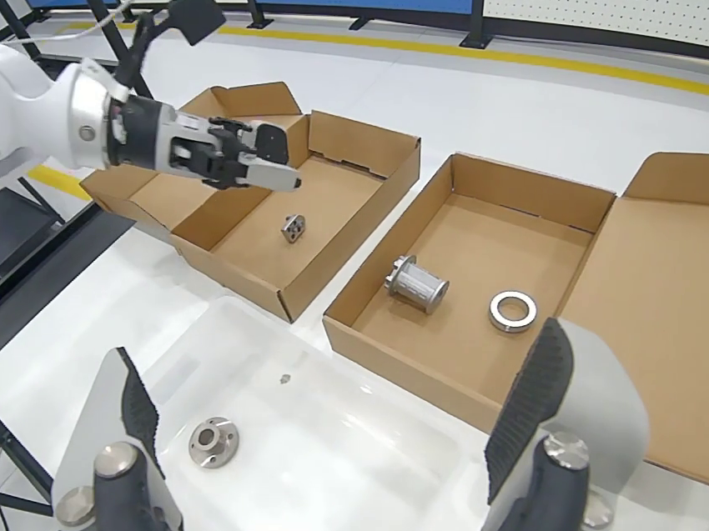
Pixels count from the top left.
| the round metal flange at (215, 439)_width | 5.0 centimeters. |
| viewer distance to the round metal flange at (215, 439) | 41.9 centimeters. |
